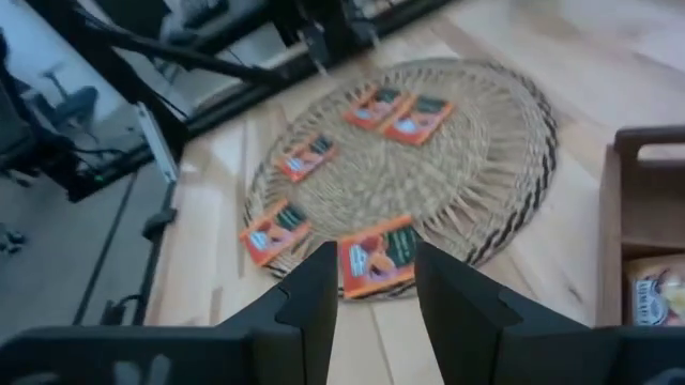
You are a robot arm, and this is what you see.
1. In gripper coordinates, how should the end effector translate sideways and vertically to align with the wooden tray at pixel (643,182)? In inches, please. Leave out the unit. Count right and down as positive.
+8.4, +1.0
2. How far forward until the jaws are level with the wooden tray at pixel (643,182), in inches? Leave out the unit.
5.9
